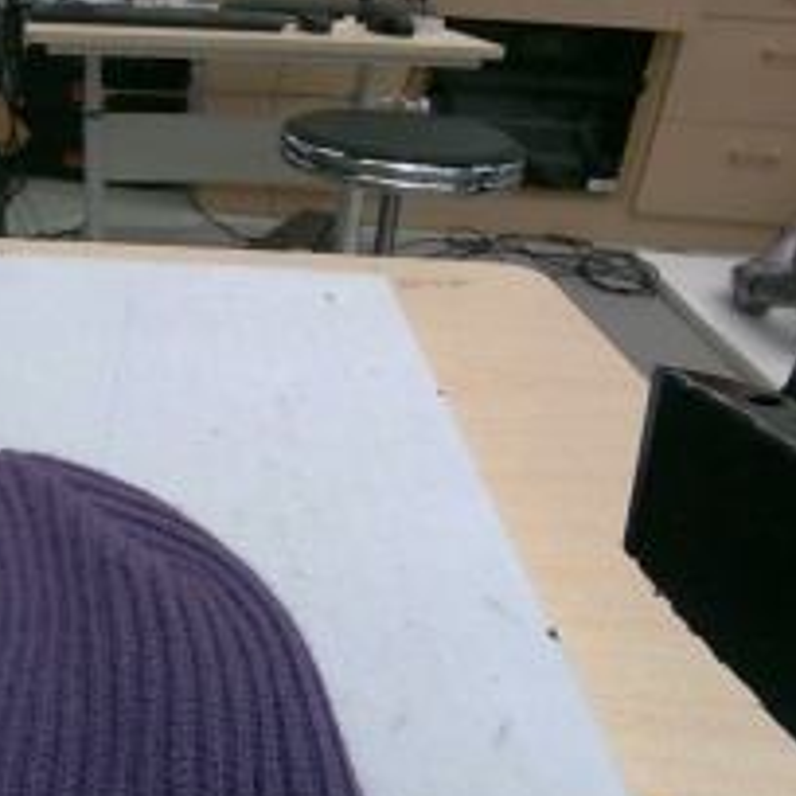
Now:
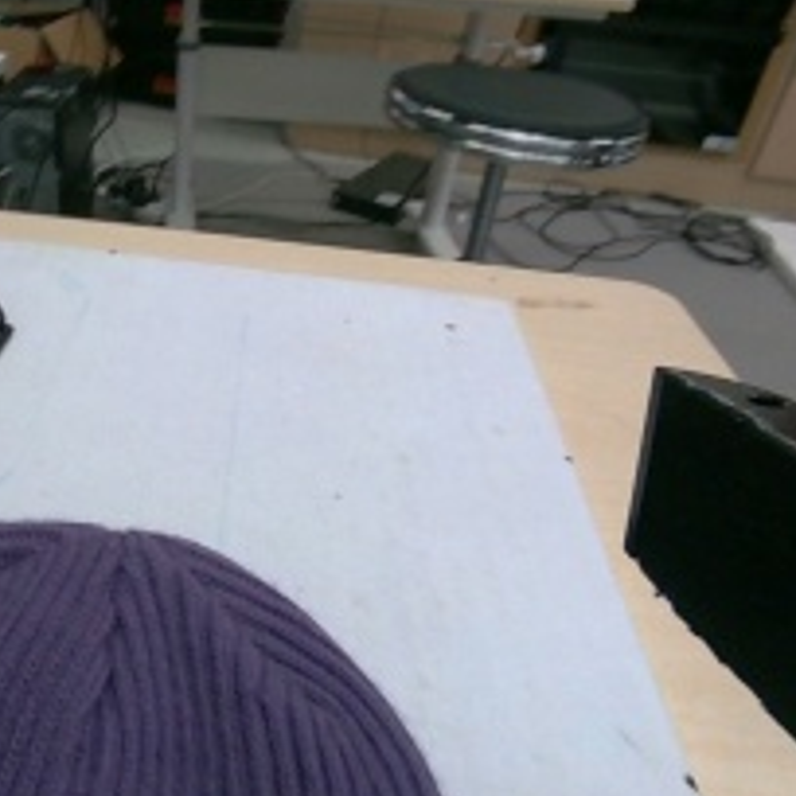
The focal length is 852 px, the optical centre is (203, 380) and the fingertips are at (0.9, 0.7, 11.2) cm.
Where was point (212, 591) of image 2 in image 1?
[84, 493]
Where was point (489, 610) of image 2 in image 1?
[363, 512]
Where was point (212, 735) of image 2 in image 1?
[75, 600]
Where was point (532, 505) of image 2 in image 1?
[405, 428]
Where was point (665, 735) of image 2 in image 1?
[529, 600]
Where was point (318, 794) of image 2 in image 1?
[177, 633]
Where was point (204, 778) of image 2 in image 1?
[66, 635]
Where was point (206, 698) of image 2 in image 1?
[71, 572]
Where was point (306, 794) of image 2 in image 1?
[165, 634]
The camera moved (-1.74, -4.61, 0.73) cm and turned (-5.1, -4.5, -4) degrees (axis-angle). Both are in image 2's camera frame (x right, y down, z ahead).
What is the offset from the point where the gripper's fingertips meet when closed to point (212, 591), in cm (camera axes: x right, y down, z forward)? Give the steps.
Match in image 1: (84, 493)
Lens distortion: small
Without the rotation = (84, 493) rotated by (5.1, 4.5, 4) degrees = (147, 410)
Disparity in y = 410 - 591 = -181 px
Pixels from centre = 410 - 380 = 30 px
Depth = (focal length × move down - pixels from centre × move ahead) / disparity = (852 × (-4.61) - 30 × 0.73) / (-181) = (-3927.72 - 21.9) / (-181) = -3949.62 / (-181) = 21.8 cm
Right of the camera = (x - centre x) × depth / focal length = (212 - 203) × 21.8 / 852 = 0.2 cm
Down from the camera = (y - centre y) × depth / focal length = (591 - 380) × 21.8 / 852 = 5.4 cm
From the fingertips = (right, down, depth) - fingertips = (0.2, 5.4, 21.8) - (0.9, 0.7, 11.2) = (-0.7, 4.7, 10.6) cm
Is that point where the fingertips would close? no
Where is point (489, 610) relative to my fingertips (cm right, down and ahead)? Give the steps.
Match in image 1: (363, 512)
Lens distortion: small
Without the rotation = (363, 512) rotated by (5.1, 4.5, 4) degrees = (424, 450)
Disparity in y = 450 - 610 = -160 px
Pixels from centre = 450 - 380 = 70 px
Depth = (focal length × move down - pixels from centre × move ahead) / disparity = (852 × (-4.61) - 70 × 0.73) / (-160) = (-3927.72 - 51.1) / (-160) = -3978.82 / (-160) = 24.9 cm
Right of the camera = (x - centre x) × depth / focal length = (489 - 203) × 24.9 / 852 = 8.4 cm
Down from the camera = (y - centre y) × depth / focal length = (610 - 380) × 24.9 / 852 = 6.7 cm
From the fingertips = (right, down, depth) - fingertips = (8.4, 6.7, 24.9) - (0.9, 0.7, 11.2) = (7.5, 6.0, 13.7) cm
Is that point where the fingertips would close? no
